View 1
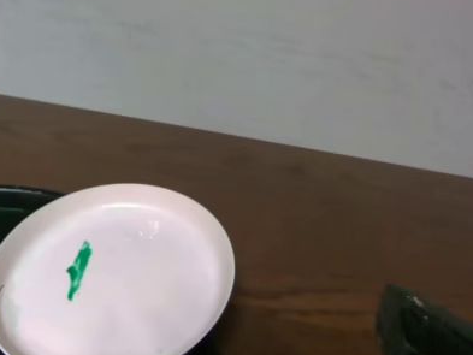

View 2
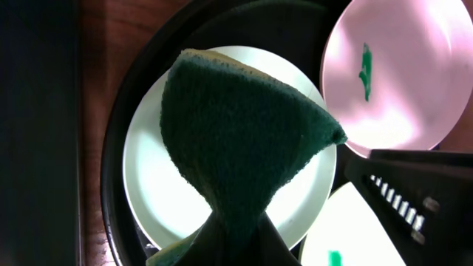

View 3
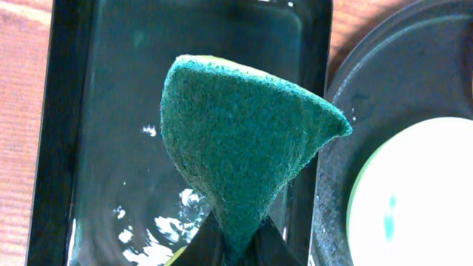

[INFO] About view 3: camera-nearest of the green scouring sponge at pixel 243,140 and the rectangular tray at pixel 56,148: green scouring sponge
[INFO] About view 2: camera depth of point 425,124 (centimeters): 27.9
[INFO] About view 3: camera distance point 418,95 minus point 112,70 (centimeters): 3.3
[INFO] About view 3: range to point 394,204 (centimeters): 21.5
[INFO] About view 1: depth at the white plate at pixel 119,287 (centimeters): 28.7
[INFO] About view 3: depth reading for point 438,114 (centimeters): 22.8
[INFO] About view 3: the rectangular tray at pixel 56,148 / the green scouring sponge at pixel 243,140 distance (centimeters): 16.5
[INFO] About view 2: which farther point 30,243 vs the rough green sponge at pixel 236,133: point 30,243
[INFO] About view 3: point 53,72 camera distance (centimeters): 15.9
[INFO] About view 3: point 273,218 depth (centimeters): 20.7
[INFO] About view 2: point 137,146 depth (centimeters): 18.2
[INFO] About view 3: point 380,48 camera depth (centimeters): 21.9
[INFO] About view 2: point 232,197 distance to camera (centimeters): 7.6
